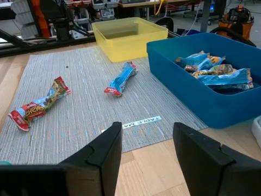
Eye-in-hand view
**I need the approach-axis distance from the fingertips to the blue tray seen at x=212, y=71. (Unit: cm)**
Still 26.8 cm.

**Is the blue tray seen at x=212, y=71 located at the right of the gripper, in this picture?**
Yep.

